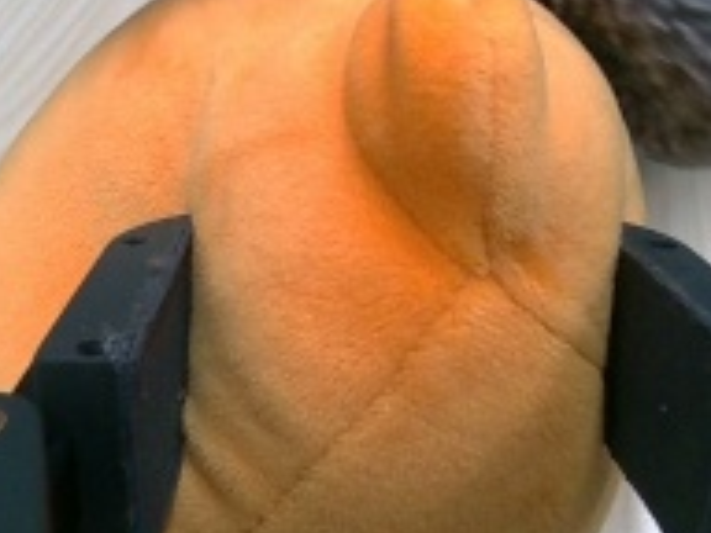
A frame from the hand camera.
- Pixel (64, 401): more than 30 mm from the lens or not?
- Yes
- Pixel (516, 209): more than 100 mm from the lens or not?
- No
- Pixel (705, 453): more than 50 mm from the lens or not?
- Yes
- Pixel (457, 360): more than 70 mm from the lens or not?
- Yes
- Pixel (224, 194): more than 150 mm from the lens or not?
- No
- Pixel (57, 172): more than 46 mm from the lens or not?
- Yes
